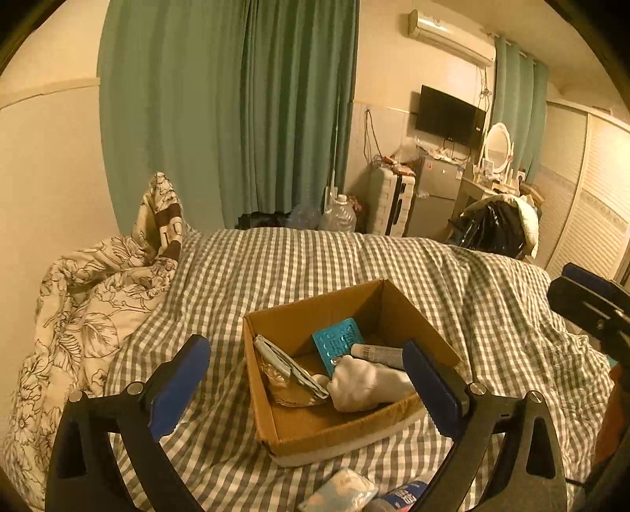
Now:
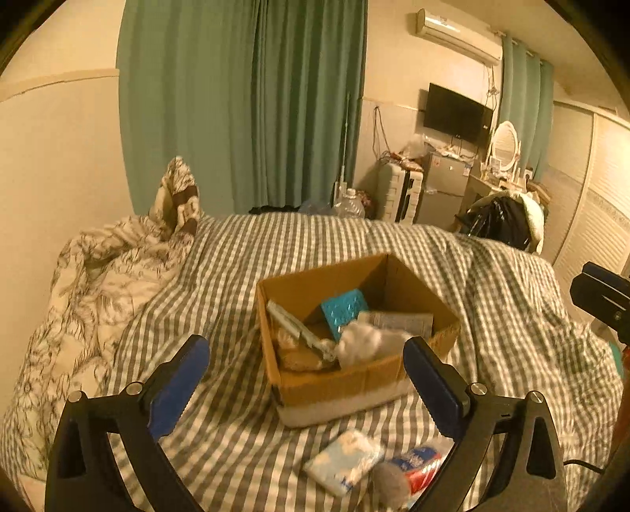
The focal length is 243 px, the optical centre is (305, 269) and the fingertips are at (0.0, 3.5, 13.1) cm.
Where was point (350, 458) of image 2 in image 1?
[344, 498]
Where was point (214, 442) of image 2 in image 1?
[209, 484]
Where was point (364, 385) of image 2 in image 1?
[359, 432]
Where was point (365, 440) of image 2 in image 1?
[358, 480]
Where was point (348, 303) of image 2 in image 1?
[341, 333]
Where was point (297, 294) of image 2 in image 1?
[286, 326]
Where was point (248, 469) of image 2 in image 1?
[244, 508]
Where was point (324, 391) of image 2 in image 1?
[316, 443]
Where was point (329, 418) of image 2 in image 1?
[323, 459]
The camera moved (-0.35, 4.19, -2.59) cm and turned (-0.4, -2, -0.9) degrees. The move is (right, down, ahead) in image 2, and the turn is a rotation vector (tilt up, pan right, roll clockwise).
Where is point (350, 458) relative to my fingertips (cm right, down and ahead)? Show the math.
Match in image 1: (344, 498)
Lens distortion: too large to triangulate
Depth by eye ≈ 18.6 cm
Right of the camera ≈ 4.5 cm
Down from the camera ≈ 19.0 cm
Offset = (right, down, depth) - fingertips = (4.5, 19.0, 18.6) - (0.0, 3.5, 13.1) = (4.5, 15.5, 5.5) cm
If I closed now, would that point be between the fingertips? no
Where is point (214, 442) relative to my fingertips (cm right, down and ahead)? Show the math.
Match in image 1: (209, 484)
Lens distortion: too large to triangulate
Depth by eye ≈ 20.7 cm
Right of the camera ≈ -10.3 cm
Down from the camera ≈ 19.5 cm
Offset = (right, down, depth) - fingertips = (-10.3, 19.5, 20.7) - (0.0, 3.5, 13.1) = (-10.3, 16.0, 7.6) cm
If I closed now, would that point be between the fingertips? no
